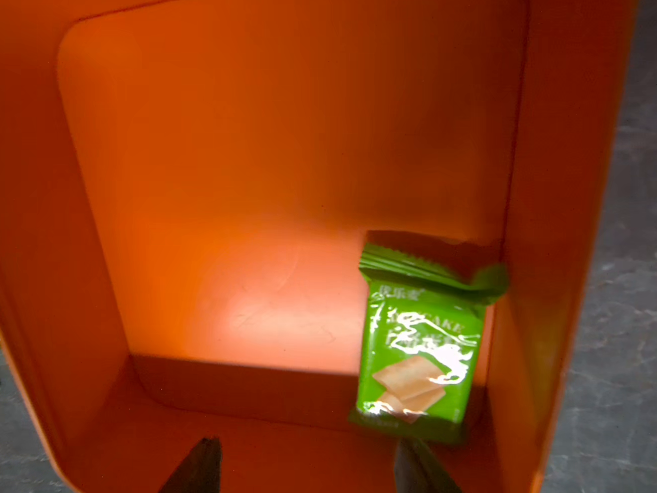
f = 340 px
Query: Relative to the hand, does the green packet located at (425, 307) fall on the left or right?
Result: right
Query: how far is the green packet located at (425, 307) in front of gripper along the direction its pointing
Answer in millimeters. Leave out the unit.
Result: 48
